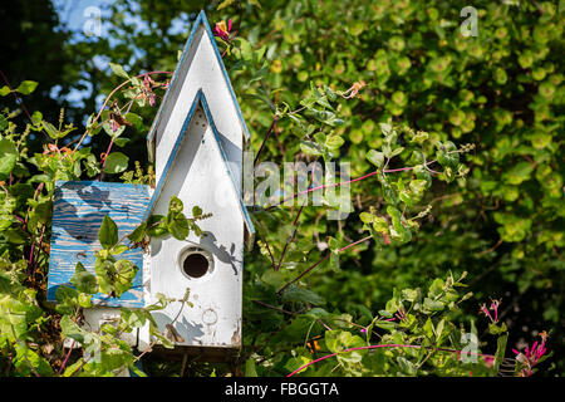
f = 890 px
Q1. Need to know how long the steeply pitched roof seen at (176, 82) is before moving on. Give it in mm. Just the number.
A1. 209

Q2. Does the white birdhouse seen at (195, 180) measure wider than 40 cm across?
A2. no

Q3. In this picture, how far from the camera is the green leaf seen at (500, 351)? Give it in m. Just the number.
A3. 1.098

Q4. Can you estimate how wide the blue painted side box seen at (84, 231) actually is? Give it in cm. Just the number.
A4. 12.4

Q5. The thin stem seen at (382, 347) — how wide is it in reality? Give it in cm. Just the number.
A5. 0.3

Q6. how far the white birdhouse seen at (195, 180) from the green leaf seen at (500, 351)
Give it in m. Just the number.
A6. 0.452

